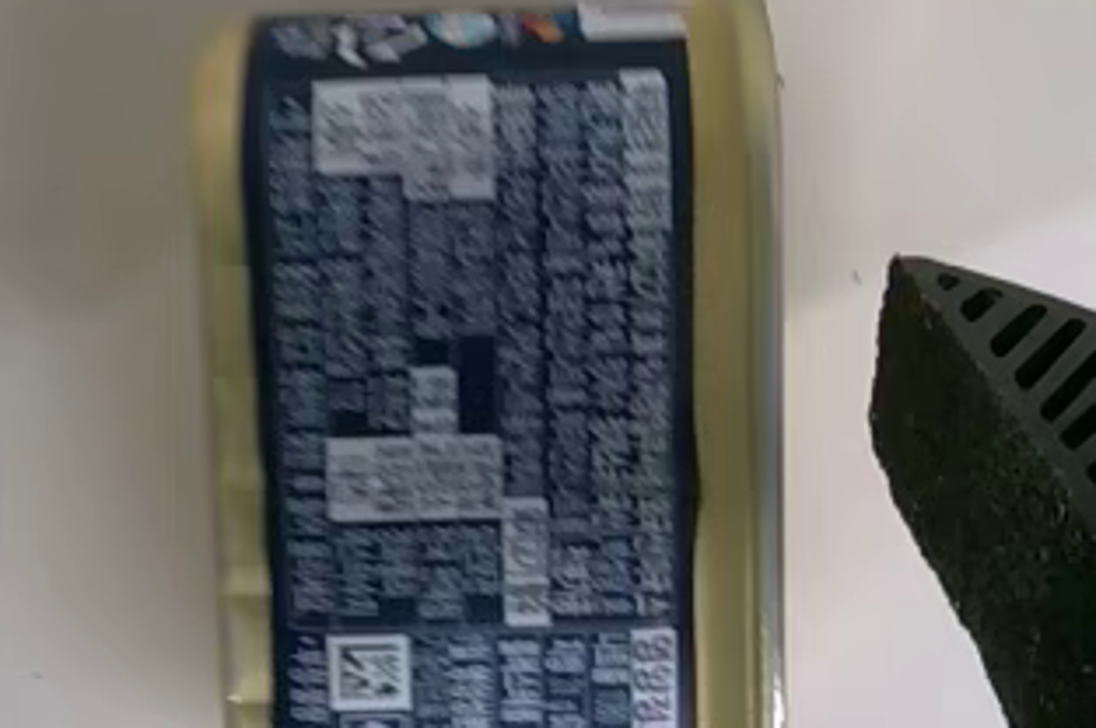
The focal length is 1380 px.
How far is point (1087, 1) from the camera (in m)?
0.168
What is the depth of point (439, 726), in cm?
12.1
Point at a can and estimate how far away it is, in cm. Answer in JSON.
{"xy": [488, 225], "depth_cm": 11.5}
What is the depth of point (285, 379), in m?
0.117
